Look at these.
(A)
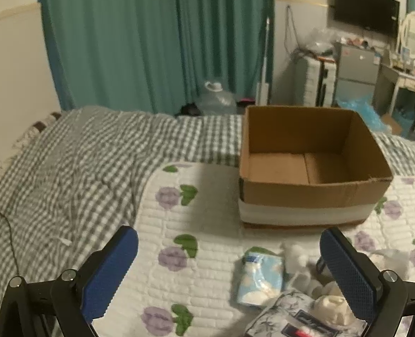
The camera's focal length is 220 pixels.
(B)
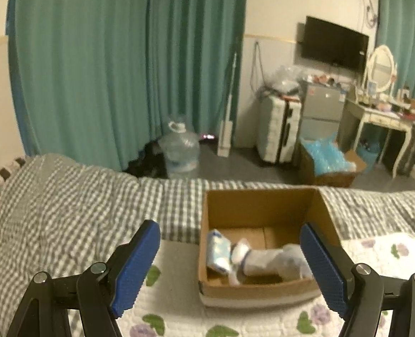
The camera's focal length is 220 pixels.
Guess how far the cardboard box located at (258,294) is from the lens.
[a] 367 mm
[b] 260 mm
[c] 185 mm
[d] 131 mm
[b]
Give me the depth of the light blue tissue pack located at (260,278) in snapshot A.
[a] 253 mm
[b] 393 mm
[a]
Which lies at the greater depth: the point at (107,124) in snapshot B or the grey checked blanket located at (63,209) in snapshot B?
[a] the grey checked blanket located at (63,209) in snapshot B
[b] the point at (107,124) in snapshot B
[b]
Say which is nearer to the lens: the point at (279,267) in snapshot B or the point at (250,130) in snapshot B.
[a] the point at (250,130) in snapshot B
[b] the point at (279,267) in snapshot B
[b]
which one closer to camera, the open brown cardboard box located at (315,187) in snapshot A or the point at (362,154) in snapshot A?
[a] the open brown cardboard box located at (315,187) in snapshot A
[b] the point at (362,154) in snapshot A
[a]
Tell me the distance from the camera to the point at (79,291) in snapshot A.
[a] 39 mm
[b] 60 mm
[b]
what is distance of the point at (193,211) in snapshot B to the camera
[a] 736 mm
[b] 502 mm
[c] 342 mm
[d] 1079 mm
[b]
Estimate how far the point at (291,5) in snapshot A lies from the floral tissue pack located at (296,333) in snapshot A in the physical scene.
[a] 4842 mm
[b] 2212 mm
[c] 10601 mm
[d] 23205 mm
[b]
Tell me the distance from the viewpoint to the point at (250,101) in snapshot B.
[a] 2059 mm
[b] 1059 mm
[a]
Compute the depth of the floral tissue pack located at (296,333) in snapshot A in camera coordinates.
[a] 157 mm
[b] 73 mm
[a]
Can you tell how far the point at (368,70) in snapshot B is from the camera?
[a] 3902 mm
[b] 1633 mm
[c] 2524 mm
[b]
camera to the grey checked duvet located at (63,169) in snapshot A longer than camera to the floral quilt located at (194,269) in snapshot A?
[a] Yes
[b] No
[a]
